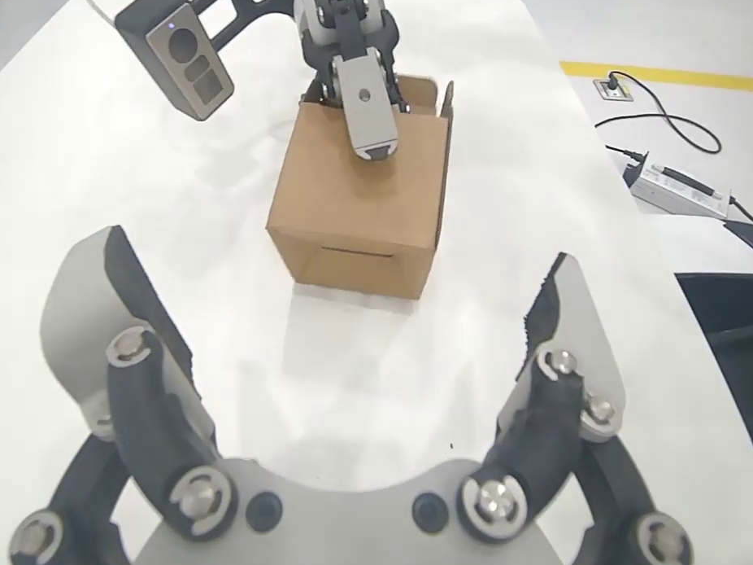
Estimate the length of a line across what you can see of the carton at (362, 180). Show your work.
Actual size ≈ 8.3 cm
Endpoints: (282, 168), (445, 193)
Apparent size = √((445 - 282)² + (193 - 168)²) = 165 px
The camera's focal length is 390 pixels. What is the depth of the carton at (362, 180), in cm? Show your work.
Distance = focal length · actual size / apparent size = 390 · 8.3 / 165 = 19.6 cm
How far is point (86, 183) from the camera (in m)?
0.294
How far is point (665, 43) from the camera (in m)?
1.649
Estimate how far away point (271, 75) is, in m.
0.391
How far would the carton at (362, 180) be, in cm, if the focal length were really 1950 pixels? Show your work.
Distance = focal length · actual size / apparent size = 1950 · 8.3 / 165 = 98.1 cm
